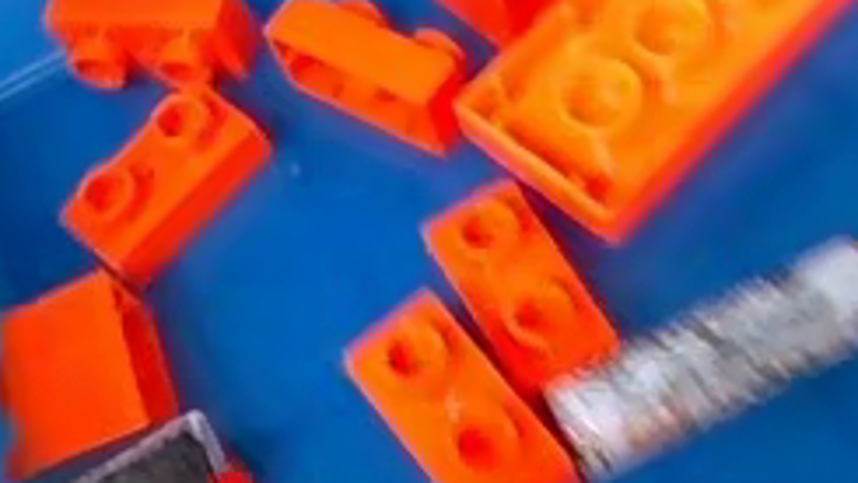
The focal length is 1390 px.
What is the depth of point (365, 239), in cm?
20.0
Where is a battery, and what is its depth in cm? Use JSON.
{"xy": [772, 330], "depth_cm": 17.7}
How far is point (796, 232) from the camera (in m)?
0.19
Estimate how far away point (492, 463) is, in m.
0.17
